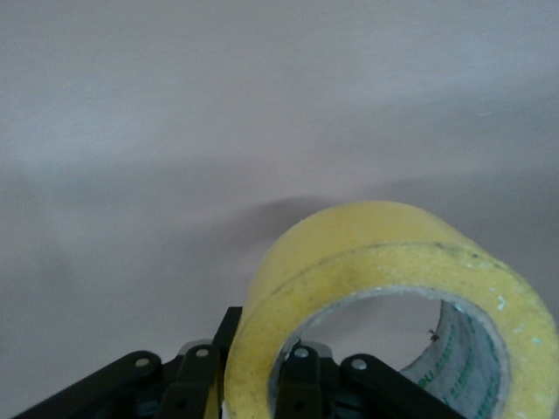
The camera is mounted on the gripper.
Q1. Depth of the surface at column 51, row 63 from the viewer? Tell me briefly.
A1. Its depth is about 0.196 m.

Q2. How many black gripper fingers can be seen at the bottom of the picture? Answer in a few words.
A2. Two fingers

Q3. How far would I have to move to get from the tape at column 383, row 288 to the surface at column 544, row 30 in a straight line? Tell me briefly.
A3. About 0.192 m apart.

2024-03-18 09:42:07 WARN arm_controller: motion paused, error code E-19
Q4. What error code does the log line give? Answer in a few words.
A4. Error code E-19

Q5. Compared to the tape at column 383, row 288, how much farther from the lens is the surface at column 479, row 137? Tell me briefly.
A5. by 0.102 m

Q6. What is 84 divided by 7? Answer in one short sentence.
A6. 84 divided by 7 is 12.

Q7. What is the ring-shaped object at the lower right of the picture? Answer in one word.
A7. Tape

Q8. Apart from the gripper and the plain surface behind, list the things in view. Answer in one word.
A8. Tape

